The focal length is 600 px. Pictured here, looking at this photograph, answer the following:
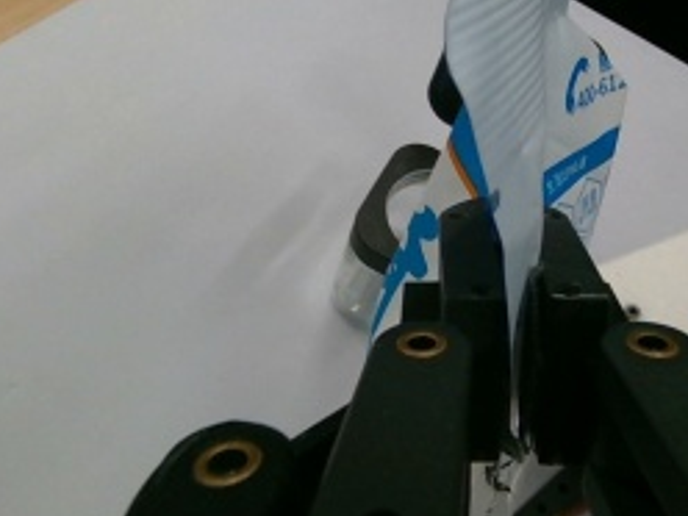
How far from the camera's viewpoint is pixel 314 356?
0.33 m

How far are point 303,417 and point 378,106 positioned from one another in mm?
222

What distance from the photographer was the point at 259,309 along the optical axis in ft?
1.10

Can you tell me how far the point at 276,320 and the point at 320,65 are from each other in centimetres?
19.8

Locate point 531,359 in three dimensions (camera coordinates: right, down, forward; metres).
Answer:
(0.027, 0.014, 0.083)

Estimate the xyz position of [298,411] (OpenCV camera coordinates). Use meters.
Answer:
(-0.022, 0.077, 0.312)

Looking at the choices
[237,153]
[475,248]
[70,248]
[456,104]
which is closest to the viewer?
[475,248]

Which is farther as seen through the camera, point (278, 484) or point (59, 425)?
point (59, 425)

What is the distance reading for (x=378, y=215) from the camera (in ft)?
0.92

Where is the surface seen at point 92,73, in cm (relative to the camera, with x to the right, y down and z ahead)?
(-15.3, -11.5, 39.8)

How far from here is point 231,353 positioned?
0.32 m

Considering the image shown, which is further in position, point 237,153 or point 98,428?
point 237,153

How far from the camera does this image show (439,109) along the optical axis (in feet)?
0.97

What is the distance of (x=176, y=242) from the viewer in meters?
0.35

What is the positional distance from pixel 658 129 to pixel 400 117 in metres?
0.22

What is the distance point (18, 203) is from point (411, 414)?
0.34m

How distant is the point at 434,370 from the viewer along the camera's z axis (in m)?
0.07

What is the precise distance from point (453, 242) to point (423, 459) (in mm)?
46

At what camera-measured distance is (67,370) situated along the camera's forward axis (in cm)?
30.8

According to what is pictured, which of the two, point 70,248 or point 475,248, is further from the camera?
point 70,248

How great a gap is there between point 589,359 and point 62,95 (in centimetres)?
38.3

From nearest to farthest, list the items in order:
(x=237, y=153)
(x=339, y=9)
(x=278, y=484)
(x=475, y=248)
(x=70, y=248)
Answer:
1. (x=278, y=484)
2. (x=475, y=248)
3. (x=70, y=248)
4. (x=237, y=153)
5. (x=339, y=9)

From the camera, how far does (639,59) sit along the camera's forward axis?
503 mm
